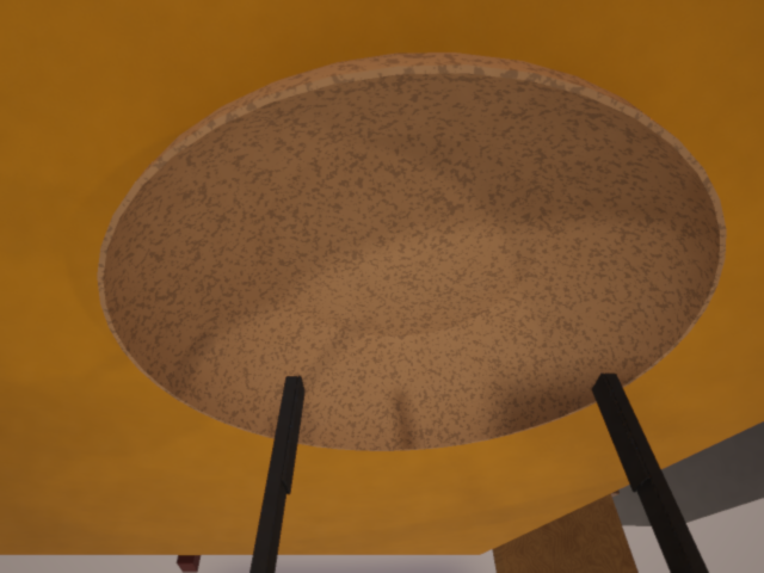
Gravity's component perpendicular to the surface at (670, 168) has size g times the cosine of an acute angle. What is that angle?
66°
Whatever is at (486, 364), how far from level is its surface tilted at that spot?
41°
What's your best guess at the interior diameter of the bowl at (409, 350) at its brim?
0.206 m
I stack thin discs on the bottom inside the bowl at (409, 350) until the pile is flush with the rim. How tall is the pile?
0.048 m
